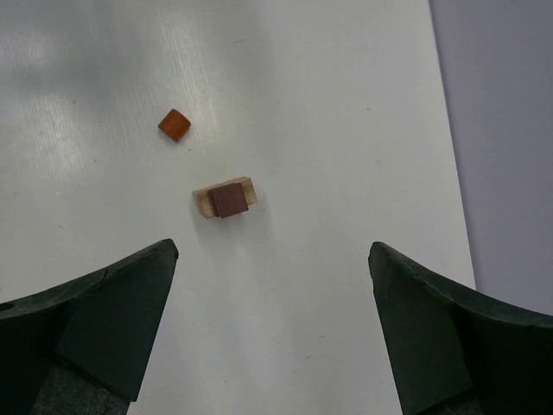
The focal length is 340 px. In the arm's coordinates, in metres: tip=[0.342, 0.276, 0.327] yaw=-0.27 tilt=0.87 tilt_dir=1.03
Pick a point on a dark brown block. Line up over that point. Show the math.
Dark brown block: at (229, 198)
Spot straight below the gripper: (220, 215)
Error right in the picture ~ 0.009 m
Error up in the picture ~ 0.017 m
Picture right, in the arm's axes = (cos(yaw), sin(yaw)) = (cos(-0.27), sin(-0.27)) = (0.964, -0.267)
Picture up, in the arm's axes = (-sin(yaw), cos(yaw)) = (0.267, 0.964)
Move = error right * picture right + error up * picture up = 0.009 * (0.964, -0.267) + 0.017 * (0.267, 0.964) = (0.013, 0.014) m
New position = tip + move = (0.342, 0.276) + (0.013, 0.014) = (0.355, 0.290) m
Distance to move = sqrt(0.013**2 + 0.014**2) = 0.019 m
Lined up before the move (within 0.02 m)? 0.019 < 0.02, so yes
